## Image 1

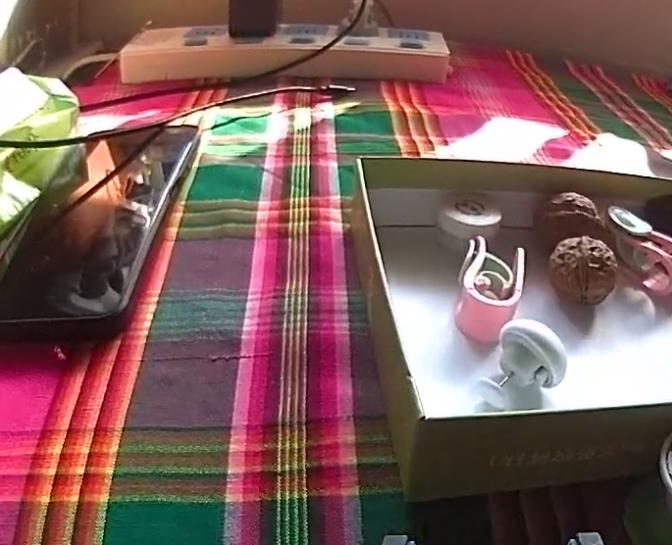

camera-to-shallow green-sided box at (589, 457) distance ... 0.152 m
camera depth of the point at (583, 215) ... 0.246 m
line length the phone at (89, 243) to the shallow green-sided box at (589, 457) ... 0.214 m
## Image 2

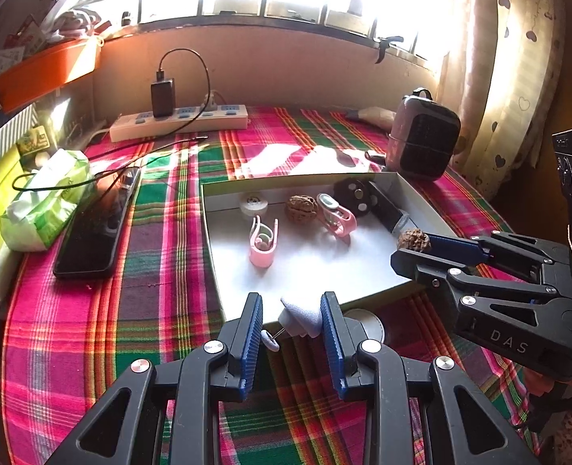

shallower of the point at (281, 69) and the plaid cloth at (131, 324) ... the plaid cloth at (131, 324)
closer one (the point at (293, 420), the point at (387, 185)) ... the point at (293, 420)
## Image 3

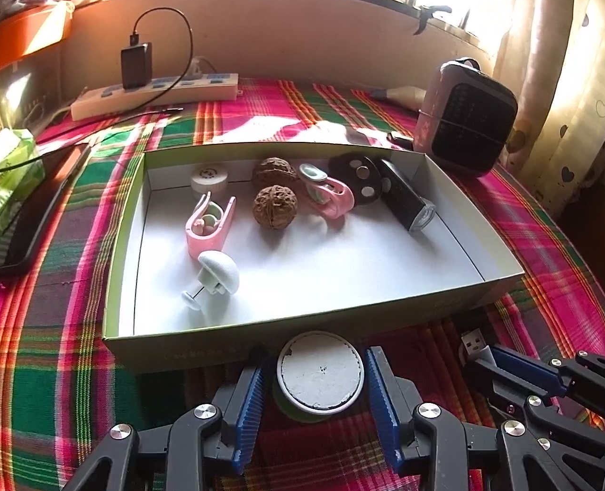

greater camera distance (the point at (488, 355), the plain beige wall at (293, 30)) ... the plain beige wall at (293, 30)
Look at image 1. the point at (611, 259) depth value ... 0.224 m
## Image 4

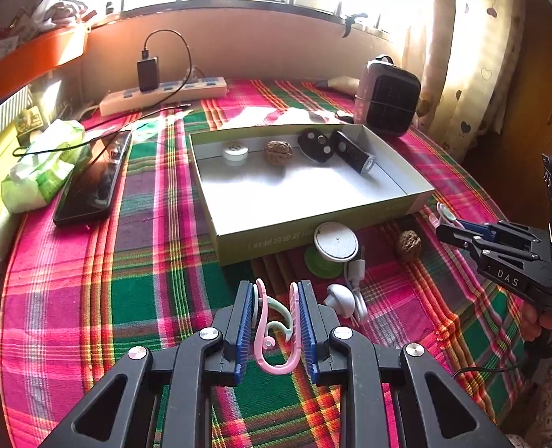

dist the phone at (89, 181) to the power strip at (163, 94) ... 0.246 m
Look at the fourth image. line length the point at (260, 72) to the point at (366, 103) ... 0.331 m
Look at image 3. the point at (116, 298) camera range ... 0.108 m
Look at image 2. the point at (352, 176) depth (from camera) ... 0.274 m
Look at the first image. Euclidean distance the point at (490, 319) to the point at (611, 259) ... 0.062 m
